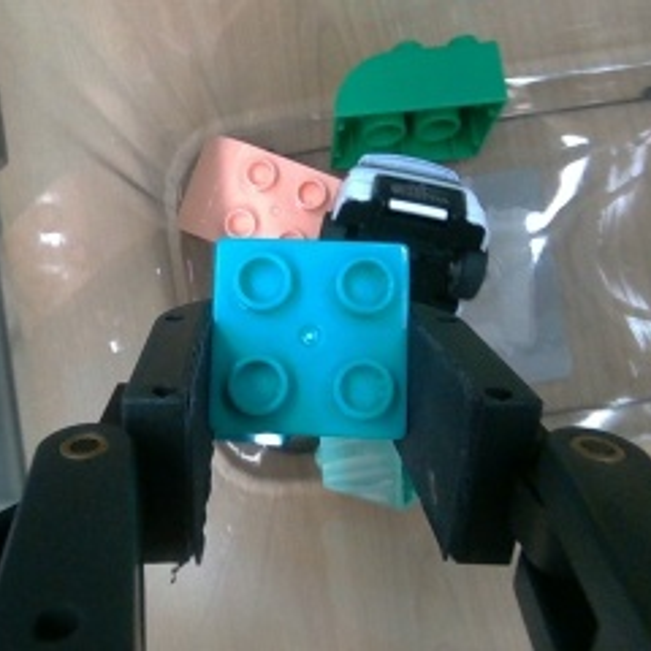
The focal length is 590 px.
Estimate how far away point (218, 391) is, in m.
0.101
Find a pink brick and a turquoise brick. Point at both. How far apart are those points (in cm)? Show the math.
Pink brick: at (261, 196), depth ≈ 17.9 cm
Turquoise brick: at (313, 305), depth ≈ 10.0 cm
Gap in the image plane ≈ 3.6 cm
Depth gap = 17.9 - 10.0 = 7.9 cm
Distance = √(gap in the image plane² + depth gap²) = √(3.6² + 7.9²) = 8.7 cm
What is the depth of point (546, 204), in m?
0.194
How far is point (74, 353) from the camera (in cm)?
20.8
